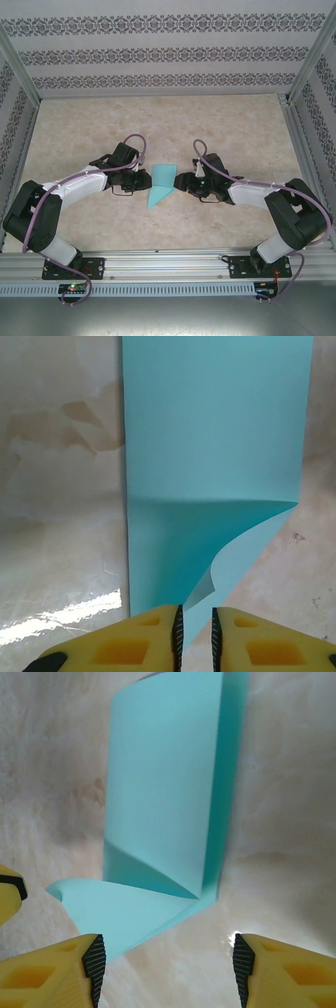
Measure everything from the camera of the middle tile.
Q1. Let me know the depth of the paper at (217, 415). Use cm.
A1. 15.1 cm

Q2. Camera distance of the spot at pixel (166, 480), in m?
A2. 0.144 m

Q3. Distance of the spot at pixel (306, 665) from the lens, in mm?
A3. 58 mm

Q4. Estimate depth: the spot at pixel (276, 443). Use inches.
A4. 6.7 in

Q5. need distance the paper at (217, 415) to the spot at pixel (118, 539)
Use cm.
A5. 7.4 cm

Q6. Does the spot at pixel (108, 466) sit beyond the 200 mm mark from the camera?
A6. no

